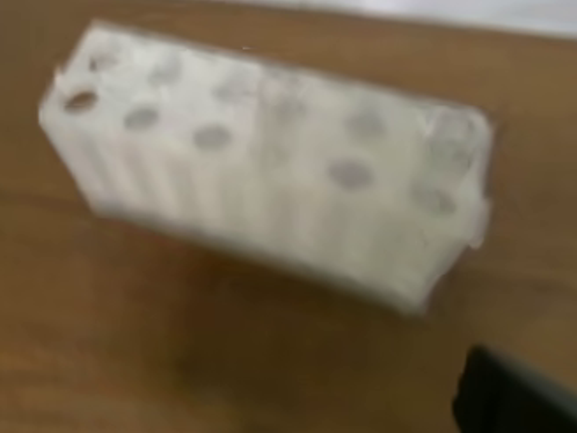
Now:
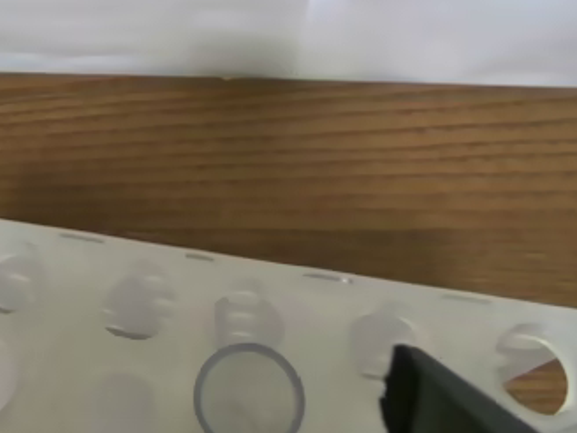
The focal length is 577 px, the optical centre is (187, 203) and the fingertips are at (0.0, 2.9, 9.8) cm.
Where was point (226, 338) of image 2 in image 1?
[276, 108]
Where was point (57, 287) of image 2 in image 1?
[188, 80]
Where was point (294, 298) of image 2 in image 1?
[317, 94]
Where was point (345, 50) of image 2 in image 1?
out of view
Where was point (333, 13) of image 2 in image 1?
out of view
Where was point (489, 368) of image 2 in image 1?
[423, 143]
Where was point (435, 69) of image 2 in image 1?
[465, 12]
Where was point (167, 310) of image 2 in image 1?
[247, 95]
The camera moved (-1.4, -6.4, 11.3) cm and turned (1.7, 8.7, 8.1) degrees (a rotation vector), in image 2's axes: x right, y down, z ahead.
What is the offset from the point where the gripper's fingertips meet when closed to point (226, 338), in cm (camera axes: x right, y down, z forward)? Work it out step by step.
Same point in image 1: (276, 108)
Lens distortion: small
With the camera's turn undone = (276, 108) rotated by (-1.7, -8.7, -8.1) degrees = (175, 121)
Disparity in y = 121 - 338 = -217 px
Pixels from centre = 121 - 203 = -82 px
Depth = (focal length × move down - pixels from centre × move ahead) / disparity = (577 × (-6.4) - (-82) × 11.3) / (-217) = (-3692.8 - (-926.6)) / (-217) = -2766.2 / (-217) = 12.7 cm
Right of the camera = (x - centre x) × depth / focal length = (226 - 187) × 12.7 / 577 = 0.9 cm
Down from the camera = (y - centre y) × depth / focal length = (338 - 203) × 12.7 / 577 = 3.0 cm
From the fingertips = (right, down, depth) - fingertips = (0.9, 3.0, 12.7) - (0.0, 2.9, 9.8) = (0.9, 0.1, 2.9) cm
Between the fingers? no
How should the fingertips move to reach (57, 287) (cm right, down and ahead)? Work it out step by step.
Same point in image 1: (188, 80)
Lens distortion: small
With the camera's turn undone = (188, 80) rotated by (-1.7, -8.7, -8.1) degrees = (84, 104)
Disparity in y = 104 - 287 = -183 px
Pixels from centre = 104 - 203 = -99 px
Depth = (focal length × move down - pixels from centre × move ahead) / disparity = (577 × (-6.4) - (-99) × 11.3) / (-183) = (-3692.8 - (-1118.7)) / (-183) = -2574.1 / (-183) = 14.1 cm
Right of the camera = (x - centre x) × depth / focal length = (57 - 187) × 14.1 / 577 = -3.2 cm
Down from the camera = (y - centre y) × depth / focal length = (287 - 203) × 14.1 / 577 = 2.1 cm
From the fingertips = (right, down, depth) - fingertips = (-3.2, 2.1, 14.1) - (0.0, 2.9, 9.8) = (-3.2, -0.8, 4.3) cm
Between the fingers? no
